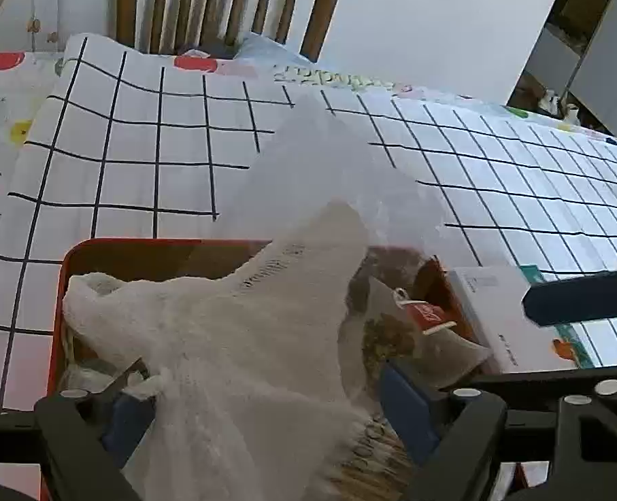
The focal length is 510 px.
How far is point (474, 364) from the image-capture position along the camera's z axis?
0.206 m

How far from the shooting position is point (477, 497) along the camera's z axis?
0.066m

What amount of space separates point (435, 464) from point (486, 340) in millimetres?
233

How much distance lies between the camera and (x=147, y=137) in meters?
0.360

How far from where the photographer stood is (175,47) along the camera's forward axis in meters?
1.013

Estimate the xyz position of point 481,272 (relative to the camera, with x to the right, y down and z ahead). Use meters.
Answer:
(0.116, 0.014, 0.326)

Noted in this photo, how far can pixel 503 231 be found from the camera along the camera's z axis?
400 millimetres

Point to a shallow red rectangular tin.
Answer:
(64, 308)

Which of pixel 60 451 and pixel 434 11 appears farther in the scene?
pixel 434 11

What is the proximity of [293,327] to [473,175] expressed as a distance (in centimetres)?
32.5

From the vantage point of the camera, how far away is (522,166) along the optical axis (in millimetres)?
487

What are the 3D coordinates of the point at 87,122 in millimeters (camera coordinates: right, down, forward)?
(-162, -96, 344)

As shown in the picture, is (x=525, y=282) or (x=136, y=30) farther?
(x=136, y=30)

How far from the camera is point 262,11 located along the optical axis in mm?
974

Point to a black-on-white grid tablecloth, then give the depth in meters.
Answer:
(154,147), 0.356 meters

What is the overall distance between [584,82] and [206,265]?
2870 millimetres

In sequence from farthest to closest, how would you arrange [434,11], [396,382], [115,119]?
[434,11]
[115,119]
[396,382]

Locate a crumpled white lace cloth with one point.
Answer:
(222, 329)

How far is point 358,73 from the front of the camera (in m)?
1.265

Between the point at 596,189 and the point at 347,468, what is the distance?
487 millimetres
